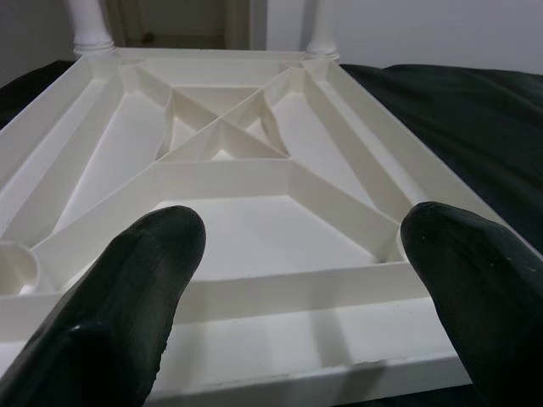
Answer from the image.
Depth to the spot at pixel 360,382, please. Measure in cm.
About 12.2 cm
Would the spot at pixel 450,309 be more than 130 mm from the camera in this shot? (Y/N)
N
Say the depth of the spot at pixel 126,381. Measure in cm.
About 6.2 cm
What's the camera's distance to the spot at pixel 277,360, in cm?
About 15.3 cm
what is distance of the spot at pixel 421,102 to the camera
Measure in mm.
About 456 mm
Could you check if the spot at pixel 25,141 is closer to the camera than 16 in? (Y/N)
Y
